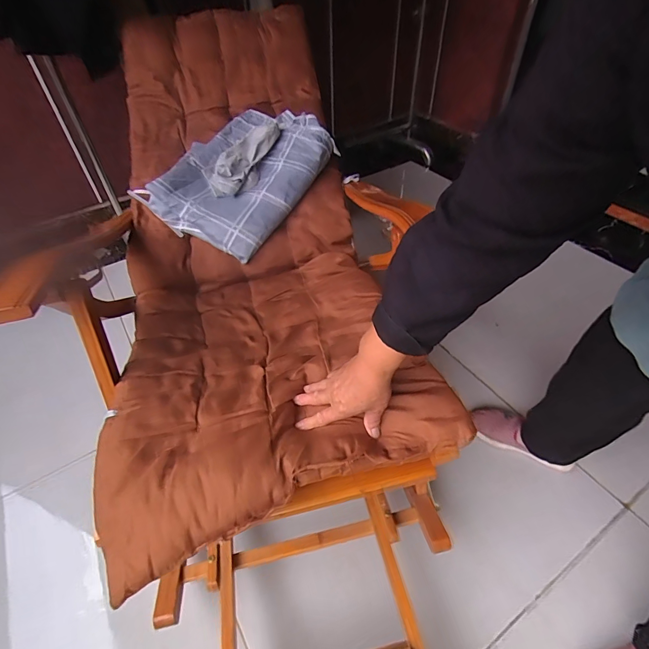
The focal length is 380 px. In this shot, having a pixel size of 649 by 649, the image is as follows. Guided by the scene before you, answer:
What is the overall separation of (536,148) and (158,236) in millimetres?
726

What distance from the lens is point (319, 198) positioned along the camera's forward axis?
0.852 m

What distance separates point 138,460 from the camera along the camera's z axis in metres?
0.494

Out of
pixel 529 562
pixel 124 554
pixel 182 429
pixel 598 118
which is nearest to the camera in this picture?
pixel 598 118

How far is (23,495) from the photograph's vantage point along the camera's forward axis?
83.1cm

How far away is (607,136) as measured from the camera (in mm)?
239

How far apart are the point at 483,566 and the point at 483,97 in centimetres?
179.1

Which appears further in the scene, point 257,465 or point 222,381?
point 222,381

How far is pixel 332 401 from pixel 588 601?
64.2cm

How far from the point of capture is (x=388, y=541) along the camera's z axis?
2.273ft

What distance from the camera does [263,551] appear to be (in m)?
0.713

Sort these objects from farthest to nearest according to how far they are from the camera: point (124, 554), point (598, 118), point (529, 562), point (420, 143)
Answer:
point (420, 143) → point (529, 562) → point (124, 554) → point (598, 118)

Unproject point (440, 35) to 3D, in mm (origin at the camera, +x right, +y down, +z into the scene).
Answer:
(498, -1241, 1649)

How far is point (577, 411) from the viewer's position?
0.683m

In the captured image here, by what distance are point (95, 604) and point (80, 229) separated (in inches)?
52.10

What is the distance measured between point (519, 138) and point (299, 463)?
40.3 centimetres

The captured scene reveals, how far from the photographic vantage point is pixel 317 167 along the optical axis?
840mm

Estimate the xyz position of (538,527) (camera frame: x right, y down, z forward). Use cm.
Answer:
(46.6, 44.2, 83.4)

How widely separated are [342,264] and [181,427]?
458mm

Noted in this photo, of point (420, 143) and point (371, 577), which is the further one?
point (420, 143)

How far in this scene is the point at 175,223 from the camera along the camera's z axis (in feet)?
2.668

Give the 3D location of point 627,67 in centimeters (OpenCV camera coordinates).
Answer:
(15.7, -13.3, 19.9)
